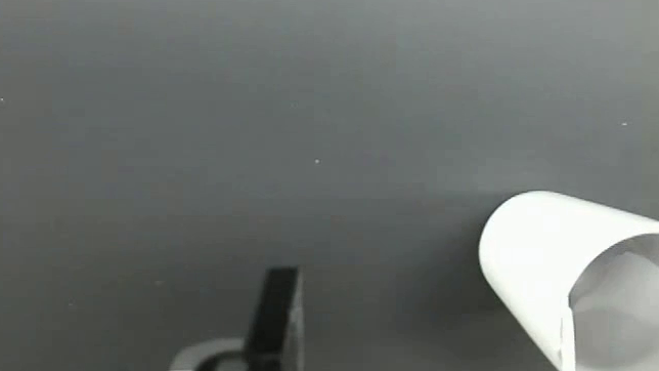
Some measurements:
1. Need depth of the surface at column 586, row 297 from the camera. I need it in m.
0.434 meters
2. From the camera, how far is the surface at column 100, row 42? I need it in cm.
39.9 centimeters
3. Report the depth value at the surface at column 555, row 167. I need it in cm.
44.1 centimeters
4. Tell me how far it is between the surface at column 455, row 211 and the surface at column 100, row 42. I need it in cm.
21.5 centimeters
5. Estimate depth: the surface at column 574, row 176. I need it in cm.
44.4 centimeters
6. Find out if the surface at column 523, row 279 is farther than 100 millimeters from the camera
Yes
